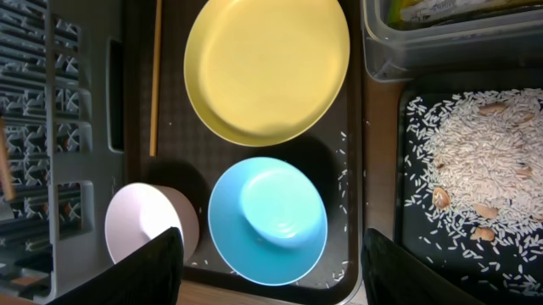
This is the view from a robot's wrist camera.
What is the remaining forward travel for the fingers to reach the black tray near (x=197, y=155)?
232 millimeters
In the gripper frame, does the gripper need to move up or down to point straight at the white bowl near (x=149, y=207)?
Down
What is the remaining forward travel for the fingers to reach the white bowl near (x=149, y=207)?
213 millimeters
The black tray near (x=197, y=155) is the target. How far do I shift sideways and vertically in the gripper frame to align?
Left: 90 millimeters, down: 74 millimeters
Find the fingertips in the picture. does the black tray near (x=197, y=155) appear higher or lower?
Higher
